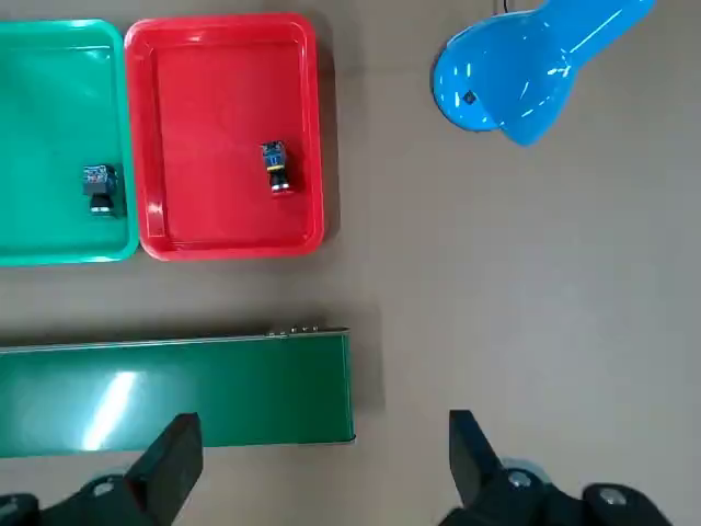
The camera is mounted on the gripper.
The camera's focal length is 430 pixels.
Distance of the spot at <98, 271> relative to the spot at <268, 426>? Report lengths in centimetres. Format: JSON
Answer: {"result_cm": 34.7}
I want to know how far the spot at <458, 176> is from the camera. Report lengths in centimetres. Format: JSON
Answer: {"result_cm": 62.4}
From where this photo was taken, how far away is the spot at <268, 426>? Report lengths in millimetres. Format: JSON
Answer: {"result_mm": 585}
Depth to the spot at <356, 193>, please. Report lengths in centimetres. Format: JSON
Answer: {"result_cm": 62.6}
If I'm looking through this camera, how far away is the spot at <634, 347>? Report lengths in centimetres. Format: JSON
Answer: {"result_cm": 64.6}
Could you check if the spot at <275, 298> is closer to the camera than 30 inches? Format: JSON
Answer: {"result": true}
